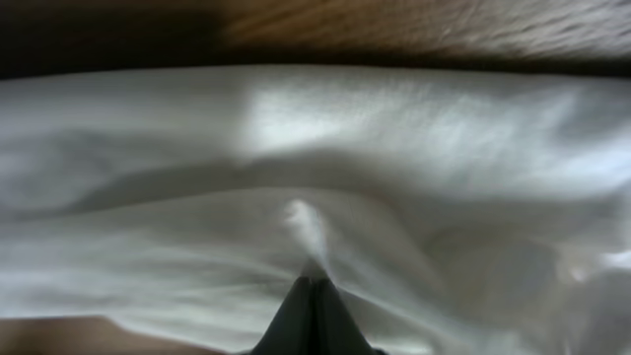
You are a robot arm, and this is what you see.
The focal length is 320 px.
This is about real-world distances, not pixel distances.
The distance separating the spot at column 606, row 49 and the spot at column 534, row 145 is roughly 2.7 cm.
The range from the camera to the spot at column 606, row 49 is 7.1 cm.
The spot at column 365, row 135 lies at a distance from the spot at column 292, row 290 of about 4.8 cm.
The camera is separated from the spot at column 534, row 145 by 9.0 cm.
